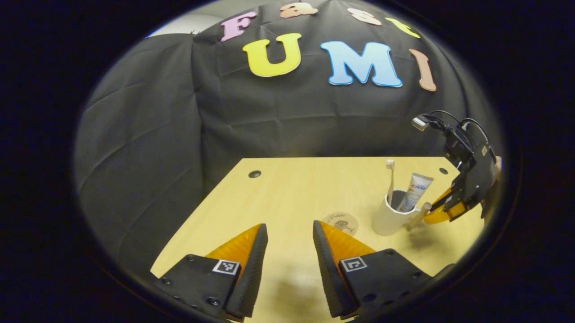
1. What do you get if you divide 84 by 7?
Dividing 84 by 7 gives 12.
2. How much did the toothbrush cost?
I can't tell its price from a photo.
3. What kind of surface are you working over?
I'm working over a pale wooden tabletop.
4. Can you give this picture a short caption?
Robot grippers near a toothbrush cup
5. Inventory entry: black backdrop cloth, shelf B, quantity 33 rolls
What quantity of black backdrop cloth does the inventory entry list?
The entry lists 33 rolls of black backdrop cloth.
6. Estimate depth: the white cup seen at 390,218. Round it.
22 centimetres.
